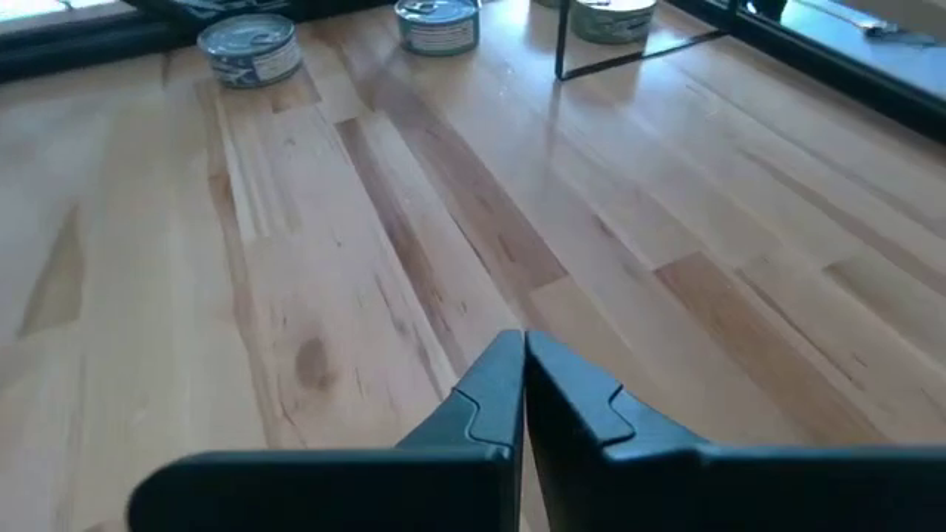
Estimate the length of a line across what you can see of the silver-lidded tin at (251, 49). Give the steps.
Physical span ~ 7.6 cm
Endpoints: (210, 60), (294, 39)
Span in the image = sqrt((294 - 210)**2 + (60 - 39)**2) = 87 px
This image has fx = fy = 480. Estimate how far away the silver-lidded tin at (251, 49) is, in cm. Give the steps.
Distance from the camera = focal length * physical span / span in the image = 480 * 7.6 / 87 = 41.9 cm
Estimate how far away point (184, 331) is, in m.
0.266
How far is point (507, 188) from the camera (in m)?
0.341
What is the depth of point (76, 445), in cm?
22.4
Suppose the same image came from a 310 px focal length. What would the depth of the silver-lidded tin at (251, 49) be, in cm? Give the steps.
Distance from the camera = focal length * physical span / span in the image = 310 * 7.6 / 87 = 27.1 cm
